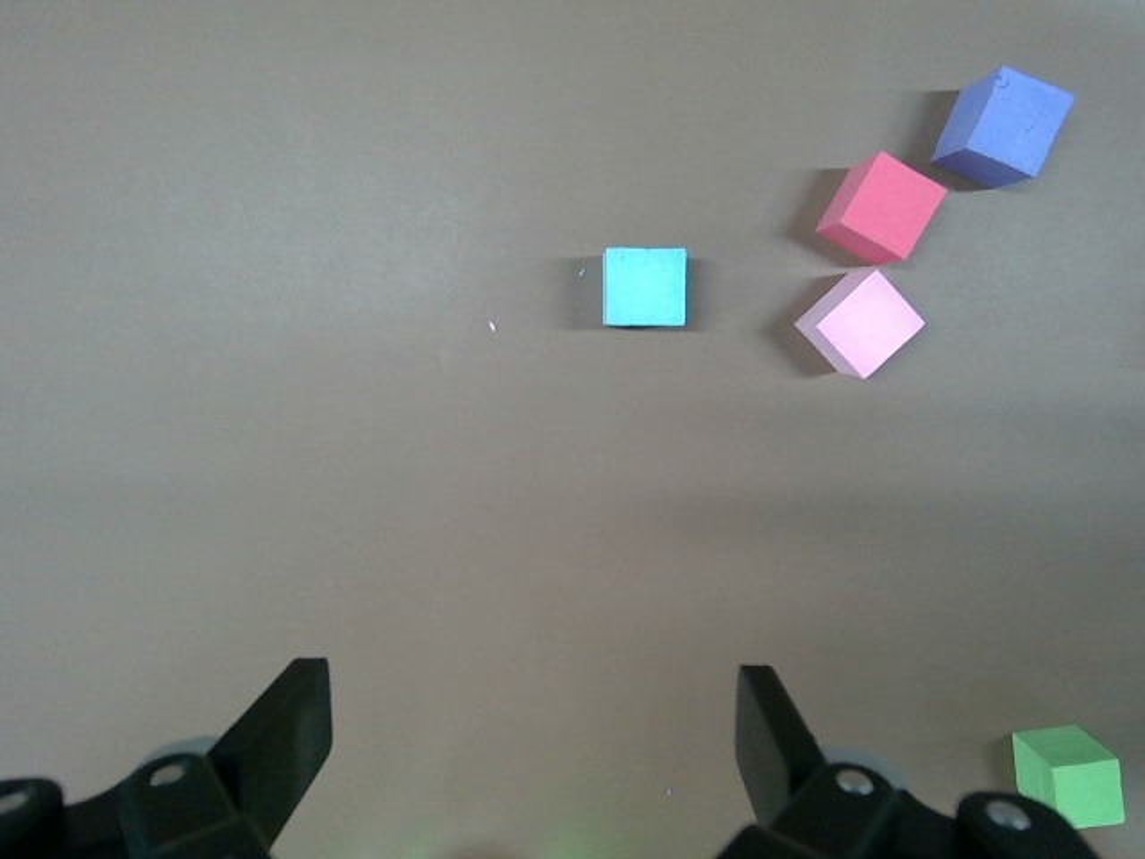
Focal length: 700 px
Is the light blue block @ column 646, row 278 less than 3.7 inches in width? yep
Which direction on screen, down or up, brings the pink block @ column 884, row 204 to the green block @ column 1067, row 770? down
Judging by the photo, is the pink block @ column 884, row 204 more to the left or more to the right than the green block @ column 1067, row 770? left
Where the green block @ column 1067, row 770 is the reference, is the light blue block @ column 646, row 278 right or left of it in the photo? left
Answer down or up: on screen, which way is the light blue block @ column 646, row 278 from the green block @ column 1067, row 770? up
